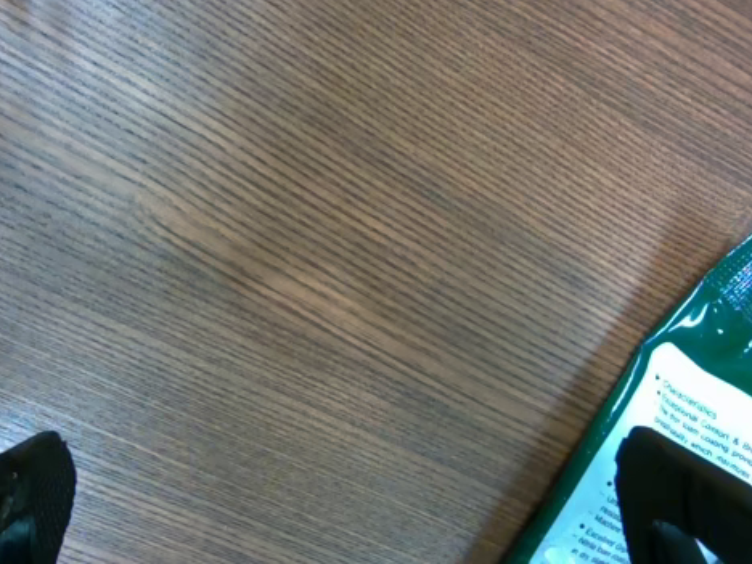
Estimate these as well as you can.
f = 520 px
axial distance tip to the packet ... 66 mm
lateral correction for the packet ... right
